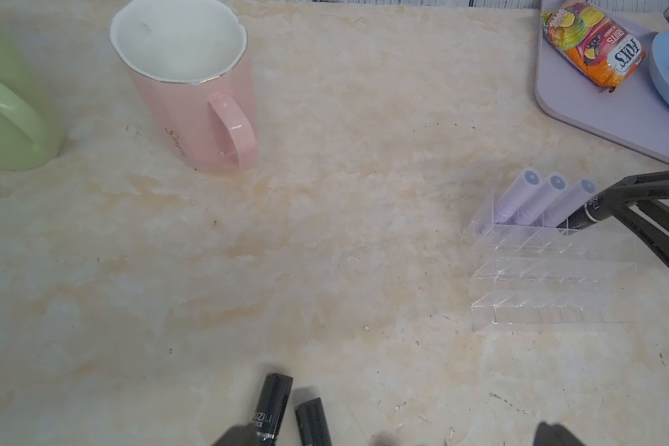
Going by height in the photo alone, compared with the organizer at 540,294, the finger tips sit lower.
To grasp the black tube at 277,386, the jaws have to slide left.
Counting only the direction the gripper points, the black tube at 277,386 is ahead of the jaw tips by 11.1 cm.
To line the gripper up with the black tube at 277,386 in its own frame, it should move 7.7 cm left and 10.9 cm down.
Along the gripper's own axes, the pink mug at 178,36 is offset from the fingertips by 14.6 cm left, 9.8 cm up and 21.3 cm forward.
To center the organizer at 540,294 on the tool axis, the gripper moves 15.0 cm right and 10.9 cm down.
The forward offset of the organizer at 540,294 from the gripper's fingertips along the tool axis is 21.5 cm.
